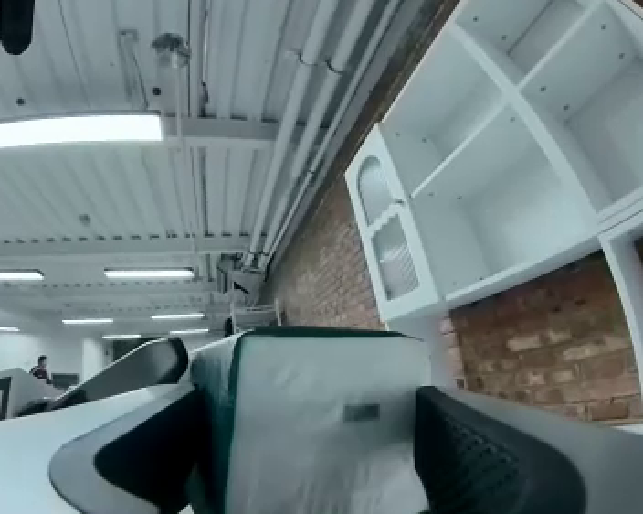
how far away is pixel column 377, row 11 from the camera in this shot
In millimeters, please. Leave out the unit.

1061

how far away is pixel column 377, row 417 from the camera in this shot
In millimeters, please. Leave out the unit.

90

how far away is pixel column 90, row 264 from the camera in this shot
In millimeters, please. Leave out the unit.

3214

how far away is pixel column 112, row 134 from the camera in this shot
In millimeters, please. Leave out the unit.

1372

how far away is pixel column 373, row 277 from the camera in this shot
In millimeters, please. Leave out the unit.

1014

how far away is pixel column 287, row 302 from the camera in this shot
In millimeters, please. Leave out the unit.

3410

